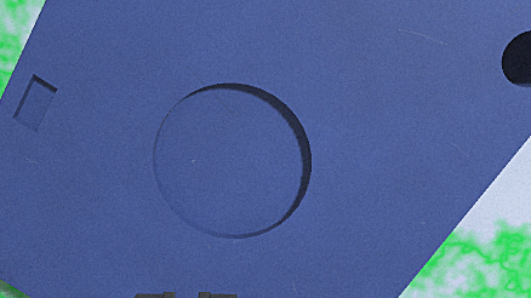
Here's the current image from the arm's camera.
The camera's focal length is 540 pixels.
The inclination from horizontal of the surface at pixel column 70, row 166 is 0 deg.
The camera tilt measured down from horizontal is 78 deg.
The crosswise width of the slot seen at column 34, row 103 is 0.01 metres.
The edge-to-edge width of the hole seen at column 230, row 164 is 0.05 metres.
